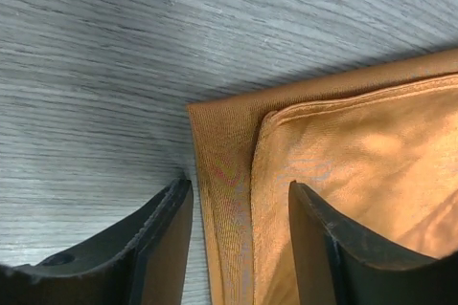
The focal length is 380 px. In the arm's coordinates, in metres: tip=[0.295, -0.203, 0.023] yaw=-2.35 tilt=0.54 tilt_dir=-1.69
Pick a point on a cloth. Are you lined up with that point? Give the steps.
Cloth: at (415, 145)
Where the gripper would land: (229, 177)
Offset right in the picture ~ 0.106 m
Offset up in the picture ~ -0.012 m (as if seen from straight overhead; perspective puts the point's pixel above the landing spot)
Picture right, in the arm's axes = (cos(yaw), sin(yaw)) = (cos(-2.35), sin(-2.35)) = (-0.703, -0.711)
Picture up, in the arm's axes = (-sin(yaw), cos(yaw)) = (0.711, -0.703)
Move = offset right * picture right + offset up * picture up = 0.106 * (-0.703, -0.711) + (-0.012) * (0.711, -0.703) = (-0.083, -0.067) m
New position = tip + move = (0.295, -0.203) + (-0.083, -0.067) = (0.212, -0.270) m
Distance to move = sqrt((-0.083)**2 + (-0.067)**2) = 0.107 m
Lined up (within 0.02 m)? 0.107 >= 0.02, so no
